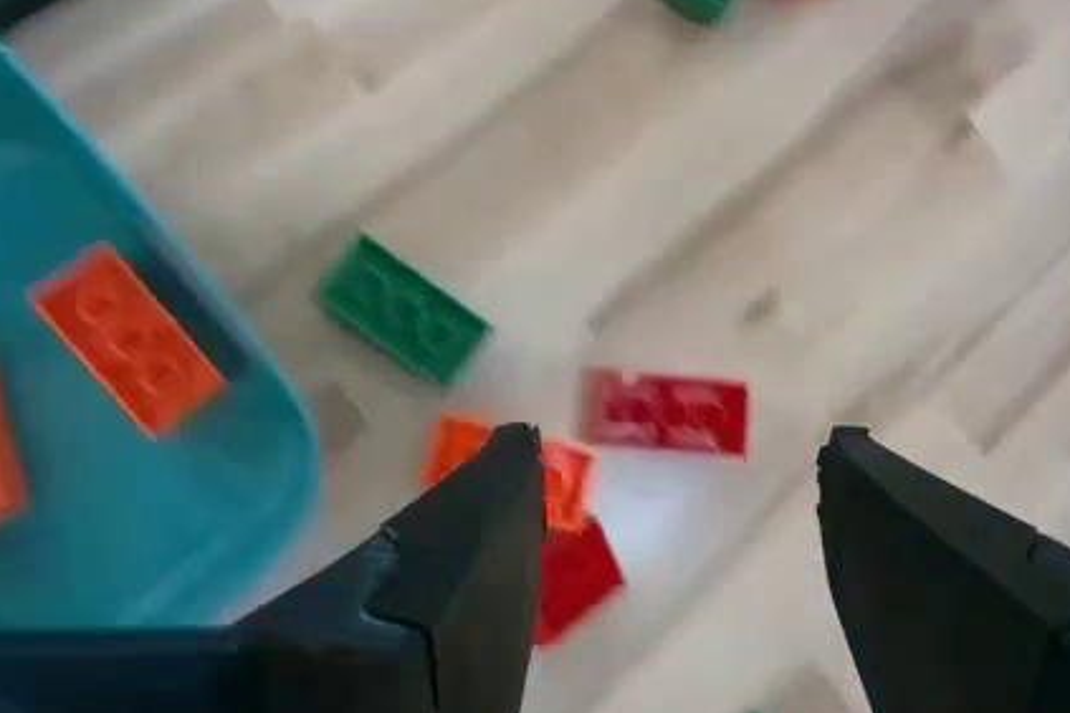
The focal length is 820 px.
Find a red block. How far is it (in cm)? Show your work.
Location: (664, 410)
Endpoints: (663, 447), (670, 374)
Apparent size = sqrt((670 - 663)**2 + (447 - 374)**2) = 73 px
Physical size ~ 3.0 cm
Depth = focal length * physical size / apparent size = 820 * 3.0 / 73 = 33.7 cm
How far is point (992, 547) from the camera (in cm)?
7.2
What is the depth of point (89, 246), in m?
0.310
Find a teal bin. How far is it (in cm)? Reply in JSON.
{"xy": [21, 185], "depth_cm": 30.6}
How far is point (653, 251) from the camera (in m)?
0.367
